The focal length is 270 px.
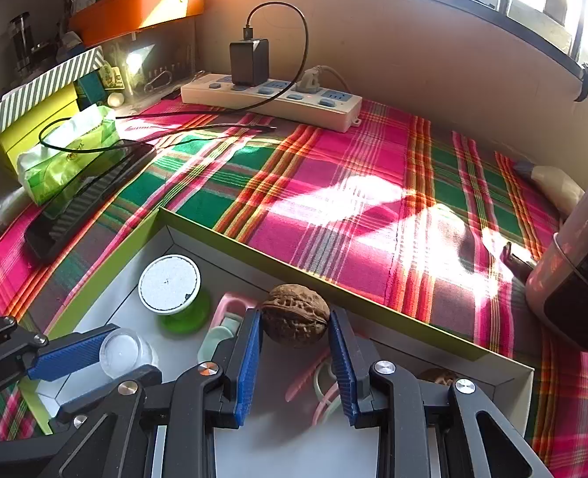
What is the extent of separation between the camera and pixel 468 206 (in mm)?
223

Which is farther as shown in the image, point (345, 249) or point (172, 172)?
point (172, 172)

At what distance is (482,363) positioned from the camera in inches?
4.22

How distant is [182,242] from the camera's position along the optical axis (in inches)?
6.40

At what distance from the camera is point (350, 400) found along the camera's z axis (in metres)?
0.068

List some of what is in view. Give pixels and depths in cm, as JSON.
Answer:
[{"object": "brown walnut", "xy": [295, 315], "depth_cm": 10.7}, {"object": "plaid cloth", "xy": [361, 183], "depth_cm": 22.4}, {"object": "box", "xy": [339, 295], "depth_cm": 12.6}]

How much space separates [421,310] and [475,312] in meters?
0.045

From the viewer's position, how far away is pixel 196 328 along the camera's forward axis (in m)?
0.138

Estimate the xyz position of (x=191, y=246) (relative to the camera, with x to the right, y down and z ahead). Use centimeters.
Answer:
(-6.4, 0.5, 16.1)

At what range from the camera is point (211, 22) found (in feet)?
1.241

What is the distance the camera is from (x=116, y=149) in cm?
25.3

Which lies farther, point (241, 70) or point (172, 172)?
point (241, 70)

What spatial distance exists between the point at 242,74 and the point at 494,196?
13.48 inches

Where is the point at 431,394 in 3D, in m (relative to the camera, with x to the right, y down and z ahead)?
(0.042, 0.047, 0.065)

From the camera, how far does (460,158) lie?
283 millimetres

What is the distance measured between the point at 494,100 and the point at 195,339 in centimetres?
47.0

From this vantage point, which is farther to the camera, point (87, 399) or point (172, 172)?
point (172, 172)

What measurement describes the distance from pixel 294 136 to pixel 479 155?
25.9 centimetres
